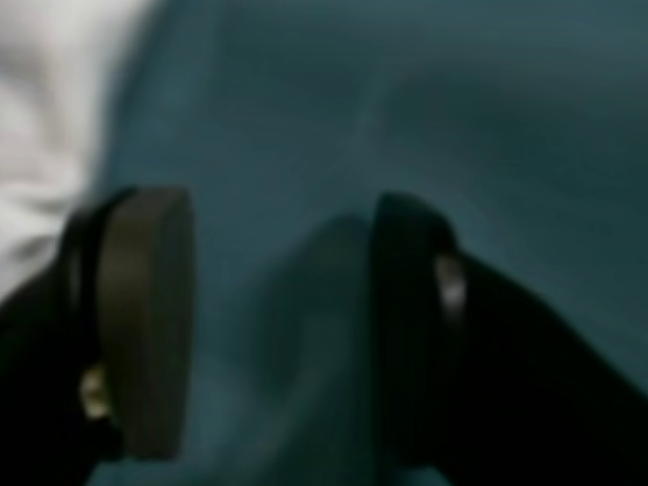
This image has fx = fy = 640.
Depth of the surface at 434,191 from the viewer?

about 13.9 centimetres

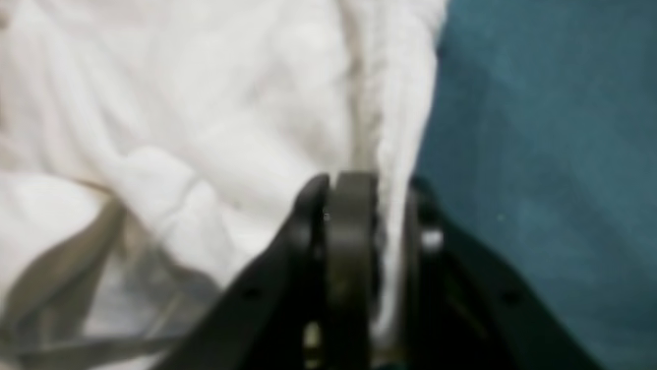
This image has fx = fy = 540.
Depth of the surface at 491,150 from the viewer?

about 14.4 centimetres

